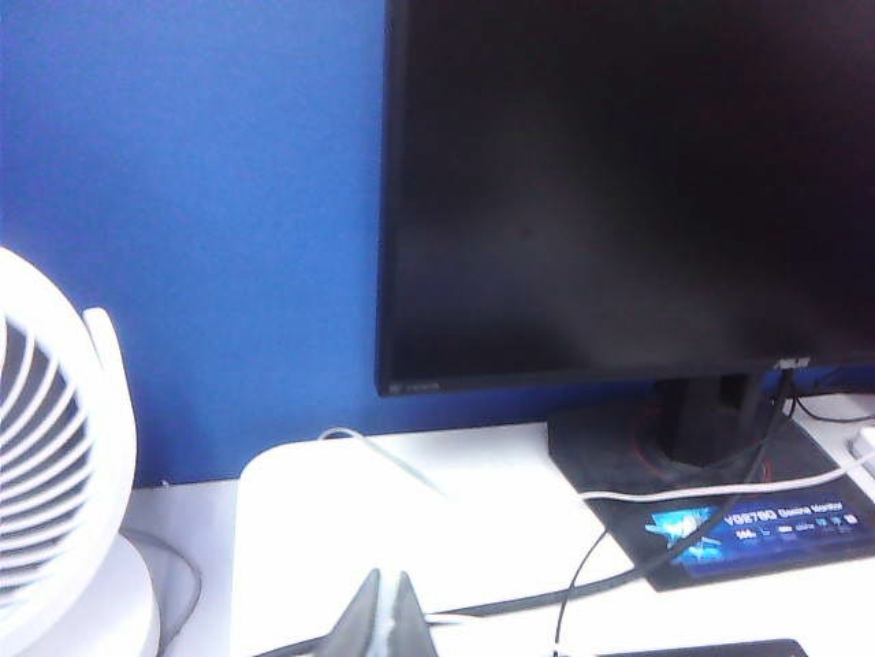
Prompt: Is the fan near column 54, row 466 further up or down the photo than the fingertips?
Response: up

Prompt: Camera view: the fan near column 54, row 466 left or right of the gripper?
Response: left

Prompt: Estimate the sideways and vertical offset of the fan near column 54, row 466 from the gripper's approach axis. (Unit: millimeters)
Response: left 173 mm / down 114 mm

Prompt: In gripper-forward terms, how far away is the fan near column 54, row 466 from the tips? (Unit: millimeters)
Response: 154 mm

